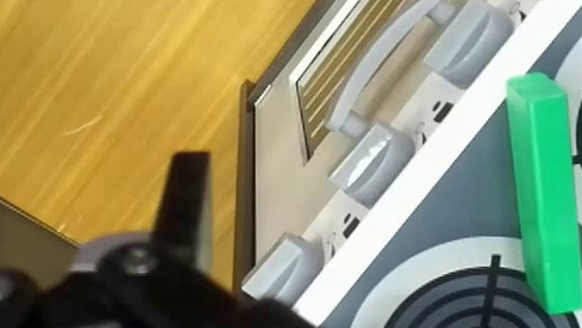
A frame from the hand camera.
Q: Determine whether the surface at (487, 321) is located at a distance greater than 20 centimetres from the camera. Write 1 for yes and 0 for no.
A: 1
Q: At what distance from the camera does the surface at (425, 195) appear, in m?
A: In this image, the depth of the surface at (425, 195) is roughly 0.343 metres.
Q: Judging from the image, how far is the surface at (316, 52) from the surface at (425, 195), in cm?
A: The actual distance between the surface at (316, 52) and the surface at (425, 195) is close to 38.7 centimetres.
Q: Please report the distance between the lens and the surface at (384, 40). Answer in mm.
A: Relative to the camera, the surface at (384, 40) sits at a depth of 440 millimetres.
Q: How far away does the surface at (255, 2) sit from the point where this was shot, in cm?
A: Looking through the camera, the surface at (255, 2) is about 83.7 centimetres away.
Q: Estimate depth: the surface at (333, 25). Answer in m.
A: The surface at (333, 25) has a depth from the camera of 0.714 metres.
